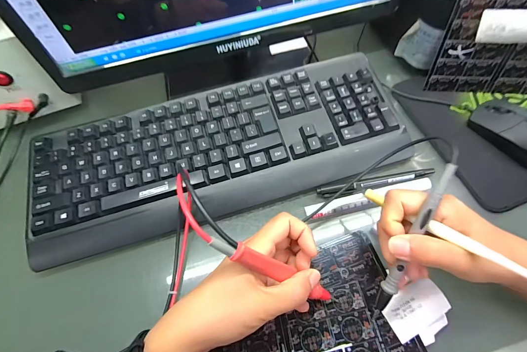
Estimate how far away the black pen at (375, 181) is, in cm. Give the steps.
Edges: (317, 194), (435, 171)
True size across the view ≈ 13.9 cm
Apparent size = √((435 − 317)² + (194 − 171)²) = 120 px
Focal length ≈ 290 px
Distance = focal length × true size ÷ apparent size = 290 × 13.9 ÷ 120 = 33.6 cm
